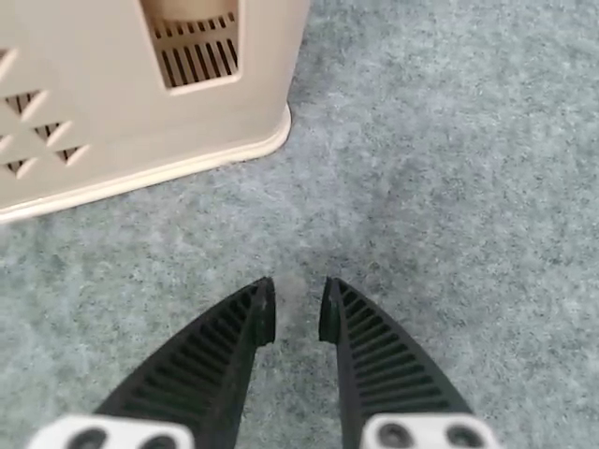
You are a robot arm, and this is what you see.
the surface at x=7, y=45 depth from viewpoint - 3.4 in
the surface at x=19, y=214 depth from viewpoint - 6.1 in
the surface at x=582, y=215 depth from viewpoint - 7.7 in
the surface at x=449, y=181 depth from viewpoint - 7.5 in
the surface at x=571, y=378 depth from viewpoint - 6.7 in
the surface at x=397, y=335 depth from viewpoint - 4.3 in
